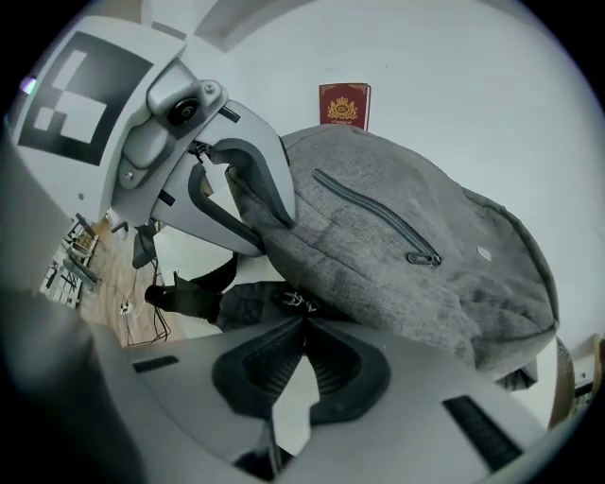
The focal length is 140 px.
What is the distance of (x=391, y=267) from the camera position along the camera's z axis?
0.10 m

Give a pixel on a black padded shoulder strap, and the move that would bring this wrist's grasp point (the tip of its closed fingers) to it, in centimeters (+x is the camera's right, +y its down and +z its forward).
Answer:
(190, 302), offset (-9.7, 0.0, -0.2)

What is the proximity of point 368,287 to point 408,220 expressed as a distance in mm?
85

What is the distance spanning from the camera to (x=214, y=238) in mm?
96

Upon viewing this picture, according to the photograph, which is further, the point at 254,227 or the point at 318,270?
the point at 254,227

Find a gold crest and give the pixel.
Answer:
[345, 105]

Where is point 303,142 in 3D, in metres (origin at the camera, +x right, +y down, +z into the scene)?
(-0.001, -0.131, 0.160)

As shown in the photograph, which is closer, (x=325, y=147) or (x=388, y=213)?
(x=388, y=213)

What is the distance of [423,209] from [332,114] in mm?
443

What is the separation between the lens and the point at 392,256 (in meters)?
0.11

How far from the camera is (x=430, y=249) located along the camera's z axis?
109 mm

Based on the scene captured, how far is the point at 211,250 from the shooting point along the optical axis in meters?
0.18

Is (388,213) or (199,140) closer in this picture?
(199,140)

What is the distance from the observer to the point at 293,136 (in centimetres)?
16.9

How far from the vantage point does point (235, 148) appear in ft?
0.26

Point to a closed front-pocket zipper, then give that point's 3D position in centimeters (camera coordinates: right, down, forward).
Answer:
(386, 216), at (7.8, -2.7, 12.4)

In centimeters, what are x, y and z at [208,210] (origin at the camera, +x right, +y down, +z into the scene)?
(-6.7, -2.4, 8.8)

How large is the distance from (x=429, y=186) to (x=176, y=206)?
241 millimetres

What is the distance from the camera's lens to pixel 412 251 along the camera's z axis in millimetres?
111

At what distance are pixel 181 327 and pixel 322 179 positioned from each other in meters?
0.23
